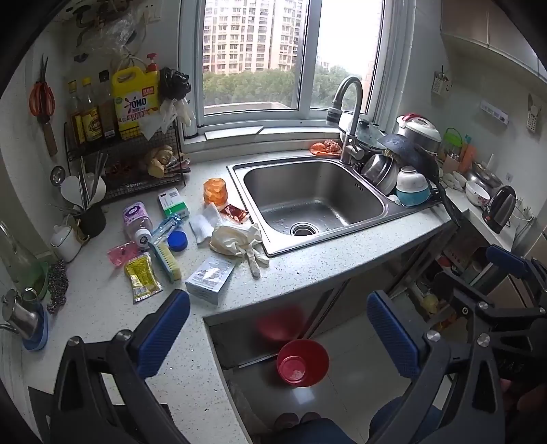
Please report the distance between the lens and the spot at pixel (404, 142). In cm, please. 56.8 cm.
Please report the distance between the lens and the spot at pixel (268, 62). In cm, please. 62.5 cm.
Please report the distance between the lens and the spot at pixel (225, 289). In cm, please. 35.5 cm.
Please report the distance between the lens and the spot at pixel (290, 168). In cm, please. 73.7 cm.
Please report the distance between the lens and the spot at pixel (204, 359). In cm, please. 26.2 cm.
Please report the distance between the lens and the spot at pixel (237, 295). In cm, please. 34.9 cm.
Depth of the spot at pixel (177, 385) from the viewer? In cm, please. 22.2 cm.
From the spot at pixel (237, 295), how far is the spot at pixel (225, 289)? In cm, please. 2.5 cm.
